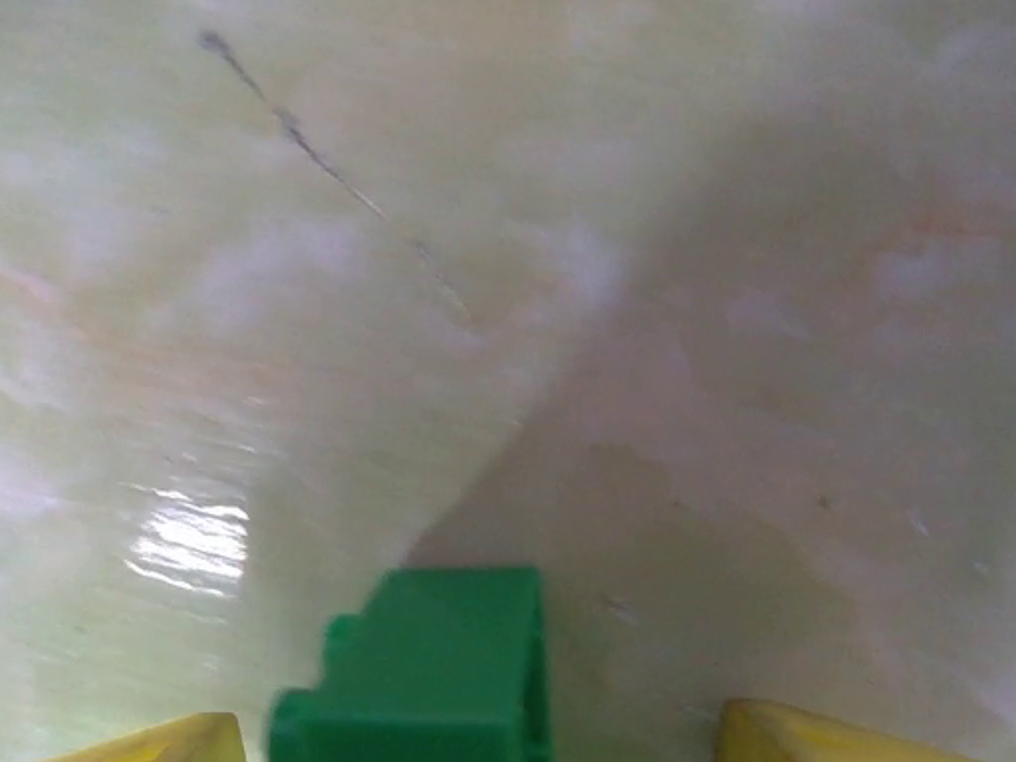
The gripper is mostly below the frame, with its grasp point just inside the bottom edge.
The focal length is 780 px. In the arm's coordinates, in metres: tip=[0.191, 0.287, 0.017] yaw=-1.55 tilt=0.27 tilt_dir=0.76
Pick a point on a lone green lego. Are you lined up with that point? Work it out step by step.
Lone green lego: at (423, 741)
Going straight down, the gripper lands at: (480, 744)
Error right in the picture ≈ 0.000 m
Error up in the picture ≈ 0.018 m
Picture right, in the arm's axes = (cos(yaw), sin(yaw)) = (cos(-1.55), sin(-1.55)) = (0.021, -1.000)
Picture up, in the arm's axes = (-sin(yaw), cos(yaw)) = (1.000, 0.021)
Move = error right * picture right + error up * picture up = 0.000 * (0.021, -1.000) + 0.018 * (1.000, 0.021) = (0.018, 0.000) m
Goal = tip + move = (0.191, 0.287) + (0.018, 0.000) = (0.209, 0.287) m
Distance to move = sqrt(0.018^2 + 0.000^2) = 0.018 m
Lined up (within 0.02 m)? 0.018 < 0.02, so yes
